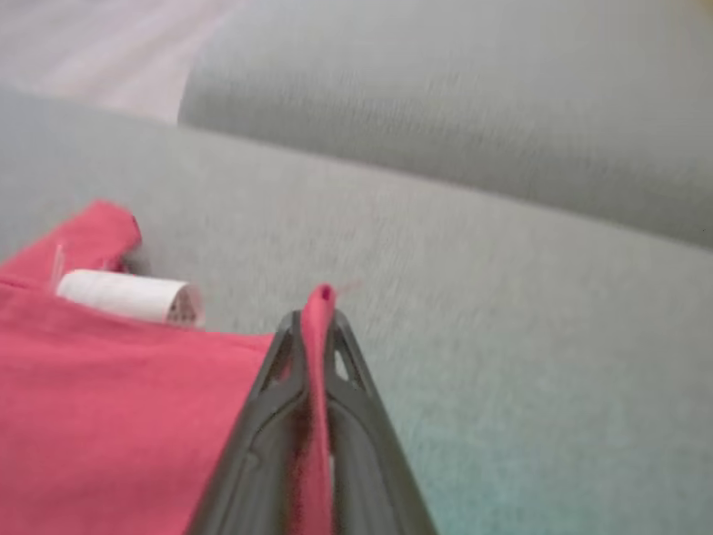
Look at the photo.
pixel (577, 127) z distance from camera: 32 centimeters
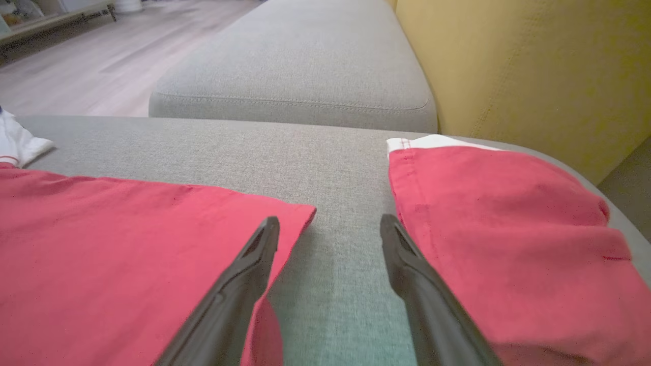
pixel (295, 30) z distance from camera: 59 centimeters
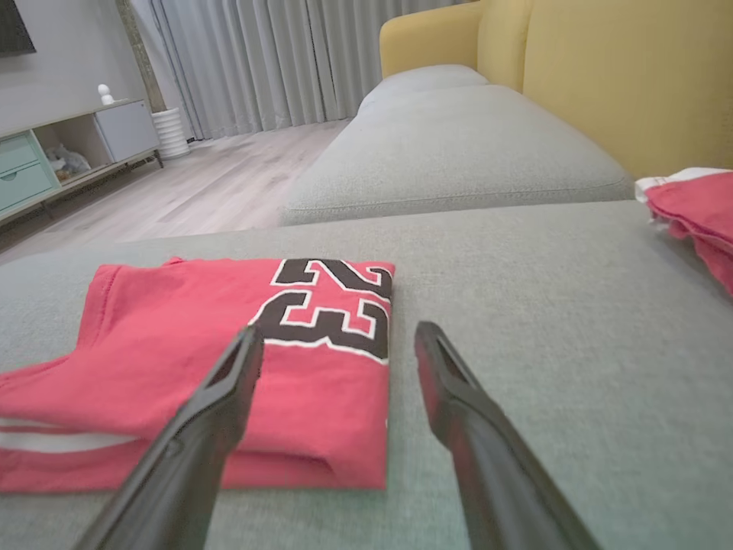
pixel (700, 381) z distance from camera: 18 centimeters
